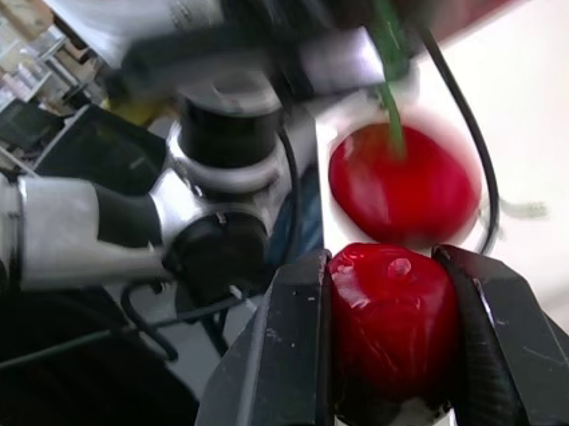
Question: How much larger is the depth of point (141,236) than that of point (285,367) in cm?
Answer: The gap is 27.1 cm.

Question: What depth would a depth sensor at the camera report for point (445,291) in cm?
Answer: 7.7 cm from the camera.

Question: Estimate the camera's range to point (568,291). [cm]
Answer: Maybe 29.4 cm.

